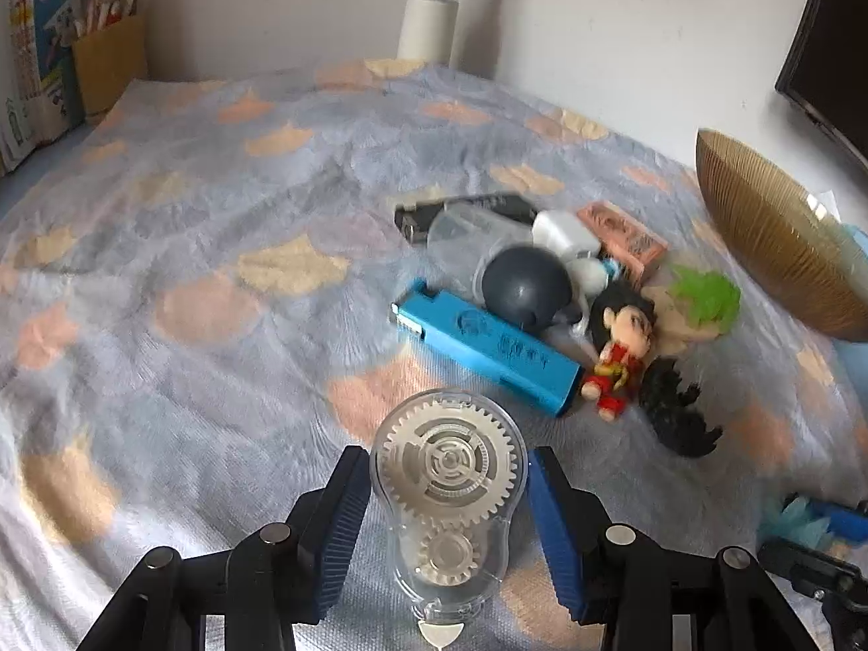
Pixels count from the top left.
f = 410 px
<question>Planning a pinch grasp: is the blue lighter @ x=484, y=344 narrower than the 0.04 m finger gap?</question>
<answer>yes</answer>
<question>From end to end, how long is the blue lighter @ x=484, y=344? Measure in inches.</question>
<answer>~3.1 in</answer>
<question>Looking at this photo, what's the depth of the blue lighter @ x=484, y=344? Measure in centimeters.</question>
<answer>~15.6 cm</answer>
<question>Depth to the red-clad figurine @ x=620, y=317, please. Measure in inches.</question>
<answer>~6.3 in</answer>
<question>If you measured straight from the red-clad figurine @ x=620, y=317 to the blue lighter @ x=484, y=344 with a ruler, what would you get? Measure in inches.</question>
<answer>~2.4 in</answer>
